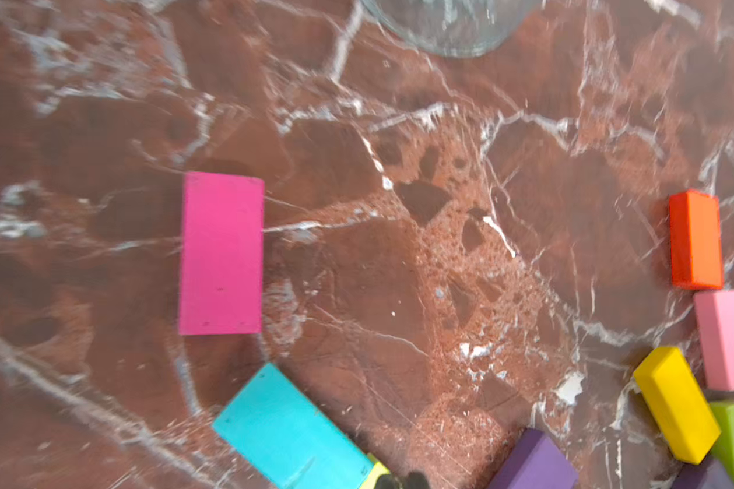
Not the length, the width: how wide is the yellow block located at (663, 376) in centimeters? 3.3 cm
How far from the camera would you say the yellow block located at (663, 376) is in centimeters? 23.1 cm
From the yellow block located at (663, 376), how far is the teal bar located at (271, 425) in centimeters? 22.0 cm
What's the camera depth reading for the teal bar located at (271, 425) in centimeters? 15.2 cm
